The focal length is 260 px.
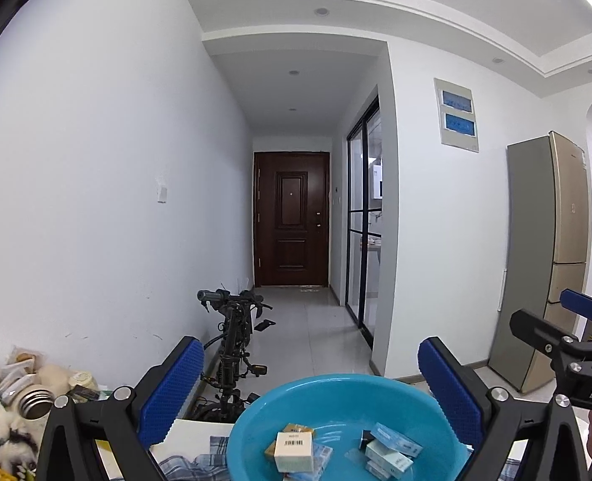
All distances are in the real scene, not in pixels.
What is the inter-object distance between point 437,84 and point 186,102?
159.5 cm

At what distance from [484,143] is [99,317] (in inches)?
89.03

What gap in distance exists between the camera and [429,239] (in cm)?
141.4

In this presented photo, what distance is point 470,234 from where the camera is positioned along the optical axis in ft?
4.607

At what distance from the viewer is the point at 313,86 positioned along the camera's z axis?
2230mm

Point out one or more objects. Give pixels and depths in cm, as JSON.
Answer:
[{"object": "basin", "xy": [346, 389], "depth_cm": 41.9}]

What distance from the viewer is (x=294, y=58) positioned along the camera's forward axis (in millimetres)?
1706

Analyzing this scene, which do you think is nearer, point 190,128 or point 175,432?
point 175,432

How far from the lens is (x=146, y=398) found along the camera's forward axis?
2.41 inches

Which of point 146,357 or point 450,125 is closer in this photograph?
point 146,357

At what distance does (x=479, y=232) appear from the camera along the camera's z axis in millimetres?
1401

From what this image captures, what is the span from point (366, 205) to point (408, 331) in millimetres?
1339

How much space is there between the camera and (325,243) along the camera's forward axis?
4.085 m

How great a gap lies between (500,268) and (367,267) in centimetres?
131.4

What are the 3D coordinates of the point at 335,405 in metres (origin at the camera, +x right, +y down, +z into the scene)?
(0.071, 0.308, 0.410)

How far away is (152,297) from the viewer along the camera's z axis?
103.1 cm

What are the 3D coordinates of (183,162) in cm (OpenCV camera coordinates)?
(-66.1, -46.7, 136.6)
